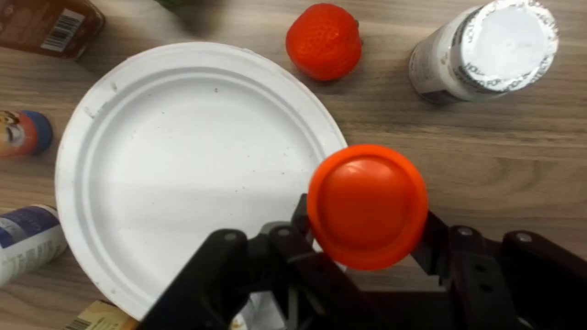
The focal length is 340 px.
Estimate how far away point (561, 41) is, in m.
0.21
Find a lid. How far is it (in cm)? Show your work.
Pixel: (367, 206)
Edge pixels: (367, 144), (367, 270)
Apparent size = 270 − 144 = 126 px
Physical size ≈ 5.5 cm
Distance = focal length × physical size / apparent size = 340 × 5.5 / 126 = 14.8 cm
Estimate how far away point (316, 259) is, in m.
0.10
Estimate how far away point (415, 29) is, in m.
0.22
